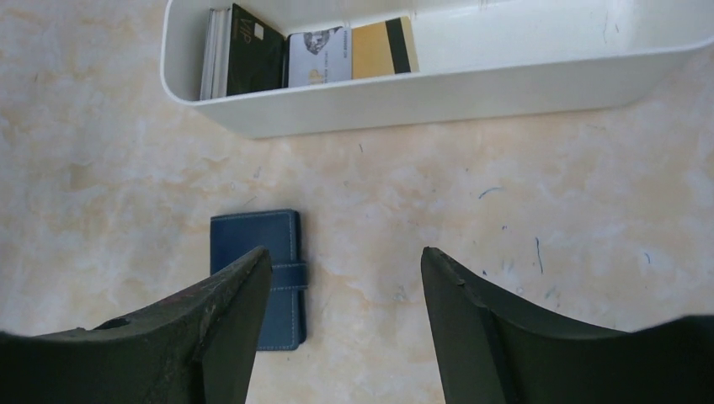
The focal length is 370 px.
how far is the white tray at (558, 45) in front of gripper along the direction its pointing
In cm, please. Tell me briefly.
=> Around 18.1 centimetres forward.
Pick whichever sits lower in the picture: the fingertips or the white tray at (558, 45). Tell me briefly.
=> The fingertips are lower in the picture.
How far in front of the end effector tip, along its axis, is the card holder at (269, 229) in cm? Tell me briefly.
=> Around 8.4 centimetres forward.
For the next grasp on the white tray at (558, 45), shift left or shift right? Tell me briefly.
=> Easy: right.
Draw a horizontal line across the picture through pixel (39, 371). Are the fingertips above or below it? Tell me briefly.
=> The fingertips appear above pixel (39, 371) in the picture.
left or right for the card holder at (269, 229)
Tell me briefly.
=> Confirmed: left.
